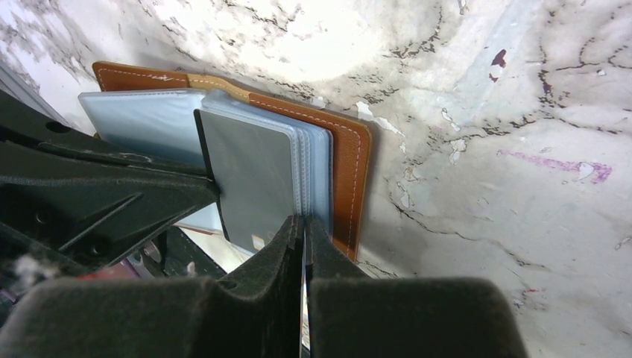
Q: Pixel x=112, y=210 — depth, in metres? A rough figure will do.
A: 0.16m.
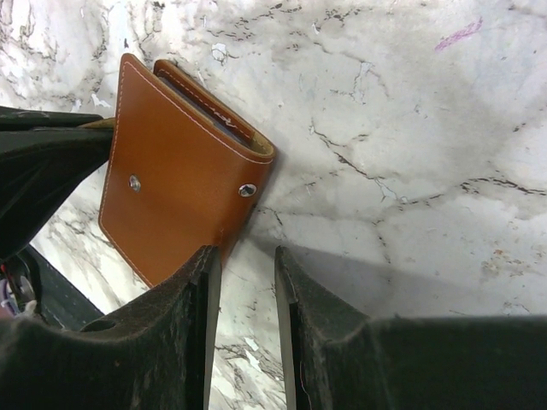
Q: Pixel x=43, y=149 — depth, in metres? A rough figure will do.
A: 0.16m.
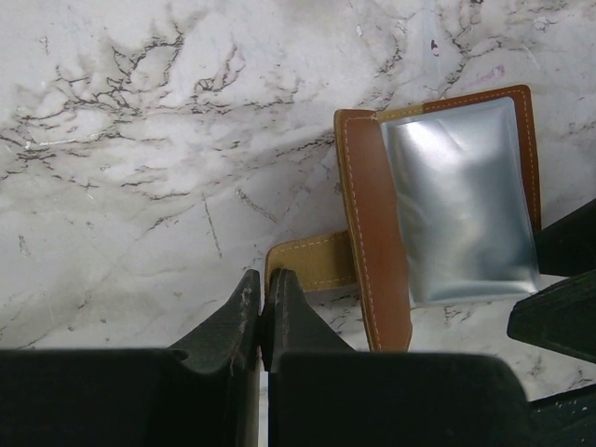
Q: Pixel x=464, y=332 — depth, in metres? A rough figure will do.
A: 0.23m.
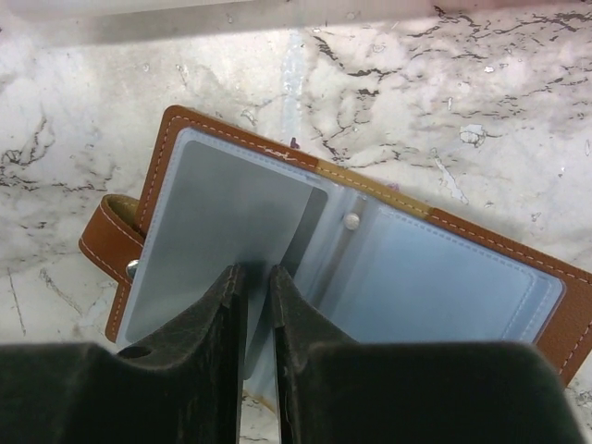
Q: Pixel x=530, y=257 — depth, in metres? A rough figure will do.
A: 0.14m.
